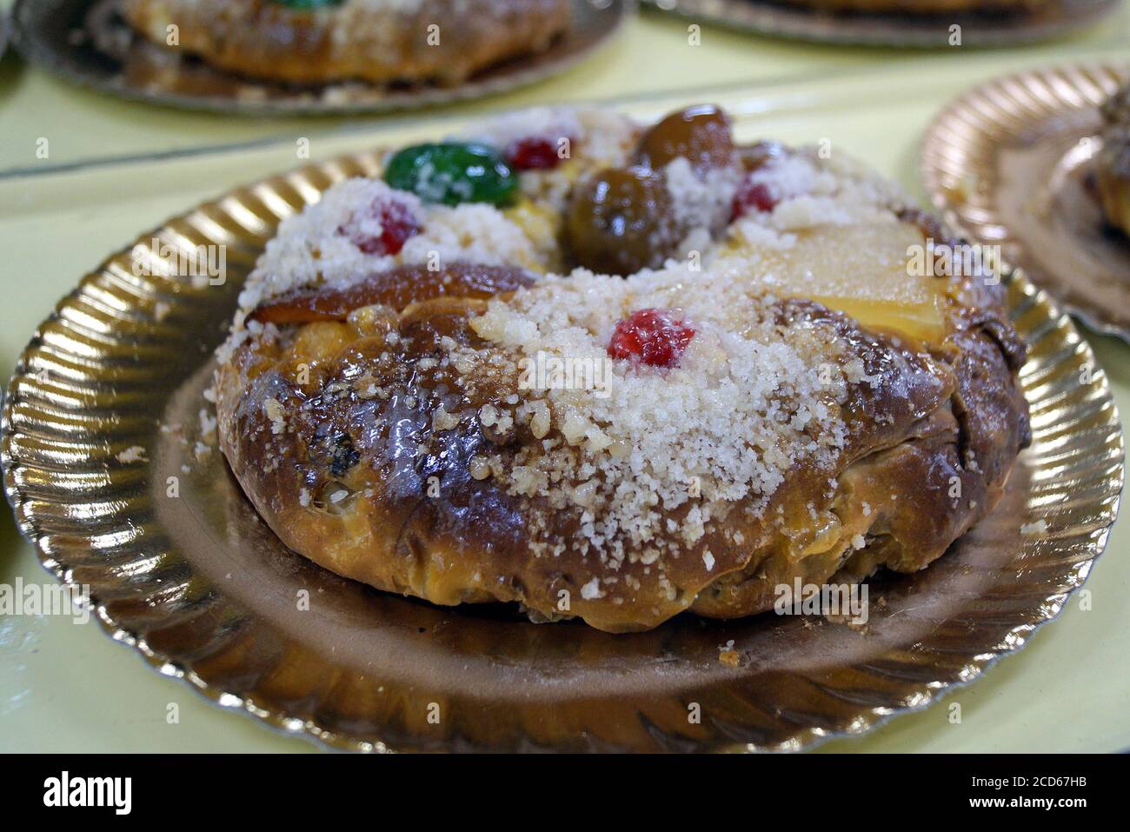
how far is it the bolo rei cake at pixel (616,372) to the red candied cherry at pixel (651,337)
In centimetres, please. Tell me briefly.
Around 1.4 centimeters, point to point.

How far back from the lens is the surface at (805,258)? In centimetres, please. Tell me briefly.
Maybe 47.9 centimeters.

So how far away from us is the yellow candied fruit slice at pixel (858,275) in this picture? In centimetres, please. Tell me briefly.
Its depth is about 47.1 centimeters.

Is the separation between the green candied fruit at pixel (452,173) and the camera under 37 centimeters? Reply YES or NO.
NO

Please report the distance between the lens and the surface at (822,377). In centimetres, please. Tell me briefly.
The surface at (822,377) sits about 43.3 centimeters away.

